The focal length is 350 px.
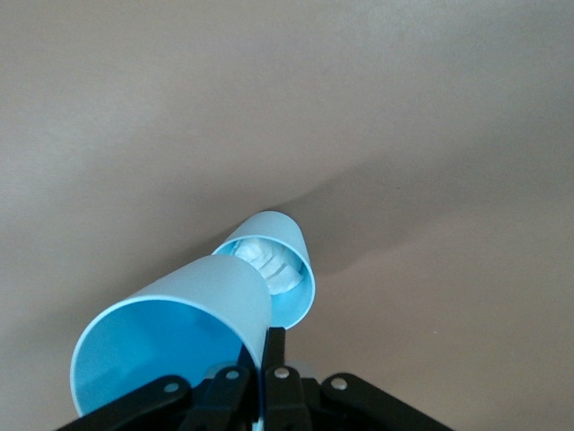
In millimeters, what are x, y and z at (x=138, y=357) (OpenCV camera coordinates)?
(-75, 70, 172)

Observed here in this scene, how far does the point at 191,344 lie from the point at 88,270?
0.190 m

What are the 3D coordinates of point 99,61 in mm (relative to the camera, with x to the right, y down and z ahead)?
(-146, -119, 264)

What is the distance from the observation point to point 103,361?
0.503ft

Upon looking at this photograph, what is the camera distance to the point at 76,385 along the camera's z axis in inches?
5.47

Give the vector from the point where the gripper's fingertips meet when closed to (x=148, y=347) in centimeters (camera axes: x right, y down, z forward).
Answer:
(-6.2, 0.8, 1.5)

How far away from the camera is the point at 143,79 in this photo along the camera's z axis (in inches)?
10.50

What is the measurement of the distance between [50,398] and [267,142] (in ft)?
1.272

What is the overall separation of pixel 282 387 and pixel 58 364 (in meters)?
0.380

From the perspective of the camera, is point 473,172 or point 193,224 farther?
point 193,224

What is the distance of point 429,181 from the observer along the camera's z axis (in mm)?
281

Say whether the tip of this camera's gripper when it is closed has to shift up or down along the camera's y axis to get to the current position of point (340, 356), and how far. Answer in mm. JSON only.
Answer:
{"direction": "down", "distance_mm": 80}

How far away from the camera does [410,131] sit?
26.9cm

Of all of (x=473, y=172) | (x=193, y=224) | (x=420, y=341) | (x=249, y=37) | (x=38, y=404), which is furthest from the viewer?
(x=38, y=404)

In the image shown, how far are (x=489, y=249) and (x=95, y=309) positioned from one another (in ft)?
1.231

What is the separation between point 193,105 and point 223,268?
0.156m

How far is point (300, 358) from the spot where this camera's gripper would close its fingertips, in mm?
205

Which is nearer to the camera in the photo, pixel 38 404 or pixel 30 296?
pixel 30 296

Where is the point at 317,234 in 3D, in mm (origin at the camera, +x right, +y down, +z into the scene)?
(24, 16, 302)

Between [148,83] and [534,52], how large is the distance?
0.286 m

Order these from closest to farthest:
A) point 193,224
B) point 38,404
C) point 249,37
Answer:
point 249,37, point 193,224, point 38,404

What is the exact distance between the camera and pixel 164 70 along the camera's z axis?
10.39 inches

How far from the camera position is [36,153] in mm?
293

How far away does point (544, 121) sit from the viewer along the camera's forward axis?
26.0 cm

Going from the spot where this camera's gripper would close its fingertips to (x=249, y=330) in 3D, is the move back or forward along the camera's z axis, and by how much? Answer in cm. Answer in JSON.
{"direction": "back", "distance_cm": 2.7}

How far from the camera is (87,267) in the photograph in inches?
12.90
